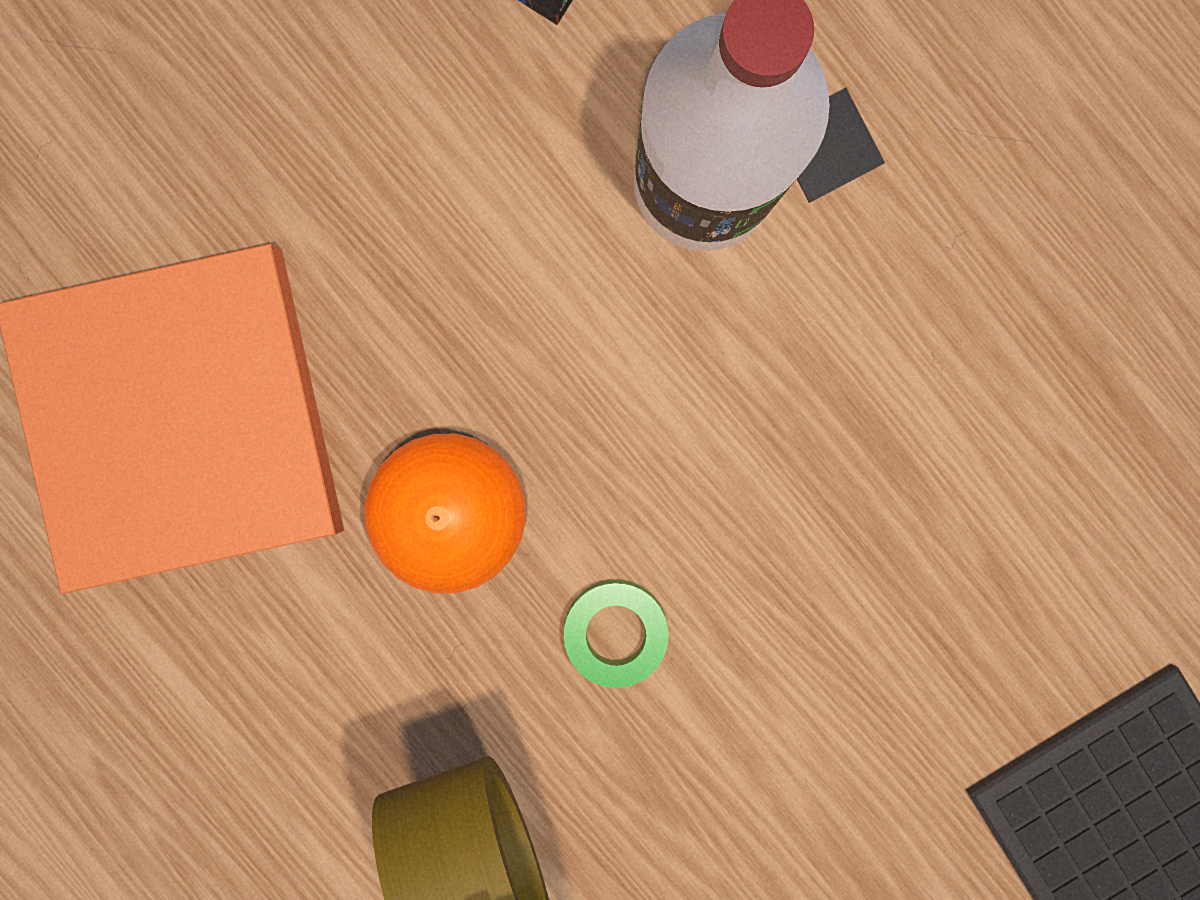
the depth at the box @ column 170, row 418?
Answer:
roughly 749 mm
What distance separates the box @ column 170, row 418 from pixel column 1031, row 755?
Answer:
roughly 489 mm
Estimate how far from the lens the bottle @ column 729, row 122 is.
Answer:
roughly 541 mm
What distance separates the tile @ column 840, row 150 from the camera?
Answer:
roughly 770 mm
